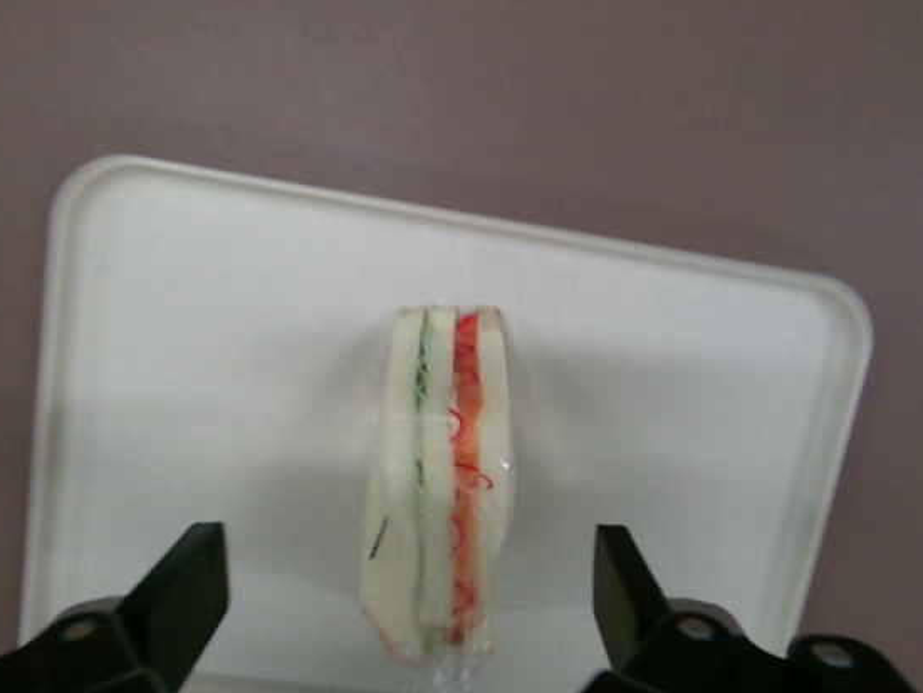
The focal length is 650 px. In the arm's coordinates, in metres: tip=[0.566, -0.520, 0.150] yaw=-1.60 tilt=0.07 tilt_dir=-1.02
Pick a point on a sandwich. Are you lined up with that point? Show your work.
Sandwich: pixel (438, 485)
Spot straight below the gripper: (417, 449)
Offset right in the image ≈ 0.007 m
Offset up in the image ≈ -0.013 m
Image right, in the arm's axes = (cos(yaw), sin(yaw)) = (cos(-1.60), sin(-1.60)) = (-0.029, -1.000)
Image up, in the arm's axes = (-sin(yaw), cos(yaw)) = (1.000, -0.029)
Move = offset right × image right + offset up × image up = 0.007 × (-0.029, -1.000) + (-0.013) × (1.000, -0.029) = (-0.013, -0.007) m
Target = tip + move = (0.566, -0.520) + (-0.013, -0.007) = (0.553, -0.527) m
Length of the move = √((-0.013)² + (-0.007)²) = 0.015 m
Lined up (within 0.02 m)? 0.015 < 0.02, so yes
